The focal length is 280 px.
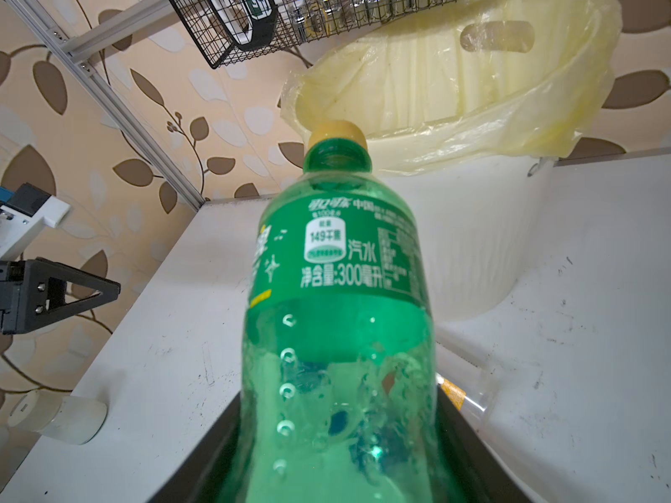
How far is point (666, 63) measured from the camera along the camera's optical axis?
15.20 inches

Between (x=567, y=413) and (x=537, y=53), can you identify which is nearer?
(x=537, y=53)

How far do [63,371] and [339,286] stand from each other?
2.804ft

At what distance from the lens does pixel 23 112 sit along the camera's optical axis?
1.863 ft

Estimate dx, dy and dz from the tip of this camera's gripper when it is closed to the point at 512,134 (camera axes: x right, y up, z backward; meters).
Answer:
(0.117, 0.120, -0.087)

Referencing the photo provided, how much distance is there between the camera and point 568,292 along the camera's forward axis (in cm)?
37.4

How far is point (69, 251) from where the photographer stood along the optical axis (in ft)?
2.096

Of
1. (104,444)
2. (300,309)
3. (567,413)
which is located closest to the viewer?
(300,309)

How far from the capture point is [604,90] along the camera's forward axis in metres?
0.200

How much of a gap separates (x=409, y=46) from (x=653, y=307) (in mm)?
422

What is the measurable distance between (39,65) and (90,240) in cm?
35.2

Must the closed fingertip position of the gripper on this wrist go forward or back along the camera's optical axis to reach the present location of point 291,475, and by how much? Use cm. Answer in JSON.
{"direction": "back", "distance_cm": 3.9}

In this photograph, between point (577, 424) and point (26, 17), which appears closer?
point (577, 424)

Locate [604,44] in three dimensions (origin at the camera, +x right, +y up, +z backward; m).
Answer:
(0.176, 0.128, -0.179)

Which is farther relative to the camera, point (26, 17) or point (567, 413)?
point (26, 17)

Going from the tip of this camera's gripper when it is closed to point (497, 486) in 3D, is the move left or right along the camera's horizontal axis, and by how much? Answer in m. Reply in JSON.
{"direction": "right", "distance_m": 0.029}

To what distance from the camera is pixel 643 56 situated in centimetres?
38.7

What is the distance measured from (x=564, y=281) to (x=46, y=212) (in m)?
0.648

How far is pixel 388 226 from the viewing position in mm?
82

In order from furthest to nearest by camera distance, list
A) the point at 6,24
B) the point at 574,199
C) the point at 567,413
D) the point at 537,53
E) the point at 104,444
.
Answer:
the point at 6,24, the point at 104,444, the point at 574,199, the point at 567,413, the point at 537,53

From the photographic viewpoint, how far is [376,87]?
0.385 m

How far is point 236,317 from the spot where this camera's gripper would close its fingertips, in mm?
500

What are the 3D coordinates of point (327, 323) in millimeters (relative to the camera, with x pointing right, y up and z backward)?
(-2, -16, -66)

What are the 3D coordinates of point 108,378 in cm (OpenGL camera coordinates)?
(-45.3, -23.6, -57.4)

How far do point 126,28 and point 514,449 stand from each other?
86.9cm

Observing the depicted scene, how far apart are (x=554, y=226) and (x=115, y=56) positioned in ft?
3.007

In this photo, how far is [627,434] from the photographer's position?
0.922 feet
